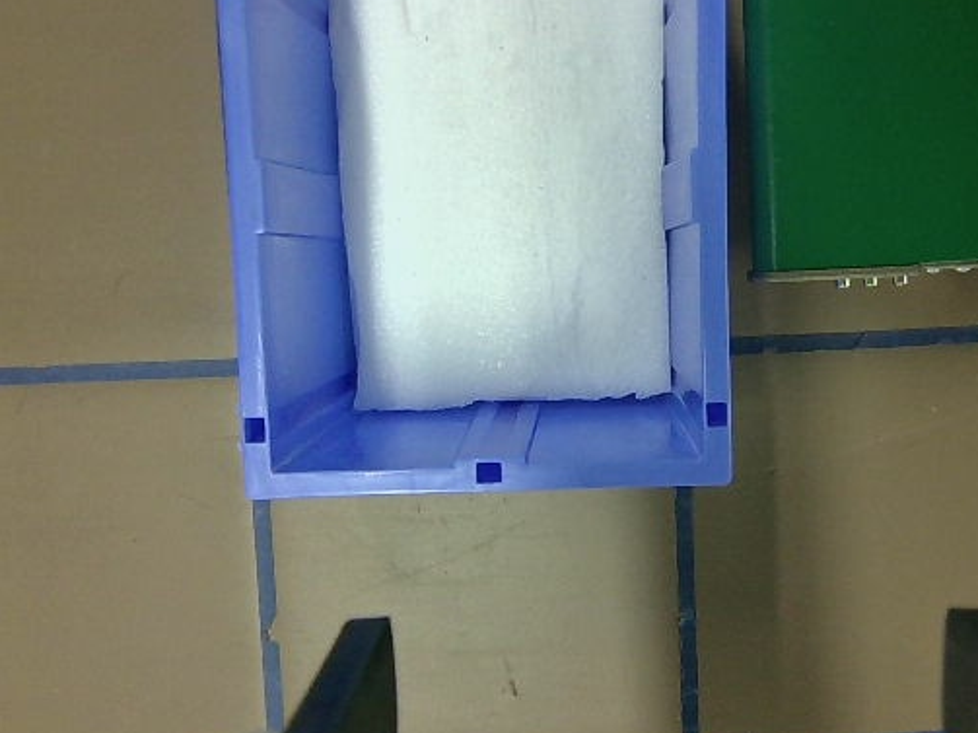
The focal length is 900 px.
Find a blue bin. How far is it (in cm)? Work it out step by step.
Position in the image: (308, 446)
Edges: (229, 171), (724, 165)
Span in pixels = sqrt((724 - 229)**2 + (171 - 165)**2) = 495 px
Actual span ~ 20.2 cm
Distance = focal length * actual span / span in pixels = 900 * 20.2 / 495 = 36.7 cm
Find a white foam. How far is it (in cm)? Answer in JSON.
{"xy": [498, 69], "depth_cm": 46.6}
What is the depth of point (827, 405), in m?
0.517
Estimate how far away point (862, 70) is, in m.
0.431
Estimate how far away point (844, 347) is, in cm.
51.5
